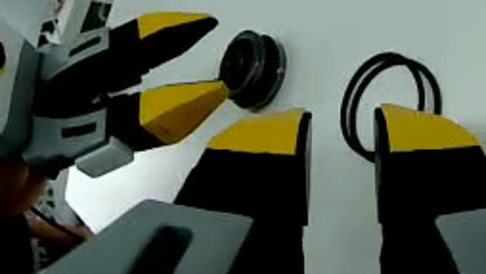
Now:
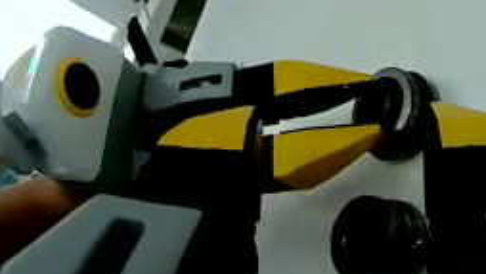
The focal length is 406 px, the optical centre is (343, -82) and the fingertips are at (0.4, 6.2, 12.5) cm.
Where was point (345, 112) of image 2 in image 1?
[210, 70]
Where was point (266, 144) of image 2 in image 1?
[133, 101]
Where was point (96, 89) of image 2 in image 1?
[2, 53]
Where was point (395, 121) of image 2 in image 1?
[246, 75]
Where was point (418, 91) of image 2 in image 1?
[265, 49]
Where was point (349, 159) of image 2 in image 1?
[209, 109]
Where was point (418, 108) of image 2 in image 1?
[263, 64]
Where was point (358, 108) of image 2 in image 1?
[224, 69]
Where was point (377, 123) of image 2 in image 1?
[233, 77]
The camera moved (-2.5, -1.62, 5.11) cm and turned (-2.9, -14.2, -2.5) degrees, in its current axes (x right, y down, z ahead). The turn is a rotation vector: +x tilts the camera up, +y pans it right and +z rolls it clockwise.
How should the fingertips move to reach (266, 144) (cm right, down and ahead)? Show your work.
Same point in image 1: (133, 101)
Lens distortion: significant, but it mostly cancels in the depth
With the camera's turn undone = (133, 101) rotated by (2.9, 14.2, 2.5) degrees = (245, 56)
Parallax in y = 56 - 144 = -88 px
Pixels from centre = 56 - (-82) = 138 px
Depth = (focal length * move down - pixels from centre * move ahead) / parallax = (406 * (-1.62) - 138 * 5.11) / (-88) = (-657.72 - 705.18) / (-88) = -1362.9 / (-88) = 15.5 cm
Right of the camera ≈ -3.3 cm
Down from the camera ≈ 9.8 cm
From the fingertips = (right, down, depth) - fingertips = (-3.3, 9.8, 15.5) - (0.4, 6.2, 12.5) = (-3.7, 3.6, 3.0) cm
Between the fingers? no
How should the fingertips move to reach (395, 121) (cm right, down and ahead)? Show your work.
Same point in image 1: (246, 75)
Lens distortion: too large to triangulate
Depth ≈ 15.6 cm
Right of the camera ≈ 2.2 cm
Down from the camera ≈ 8.6 cm
From the fingertips = (right, down, depth) - fingertips = (2.2, 8.6, 15.6) - (0.4, 6.2, 12.5) = (1.8, 2.4, 3.1) cm
Between the fingers? no
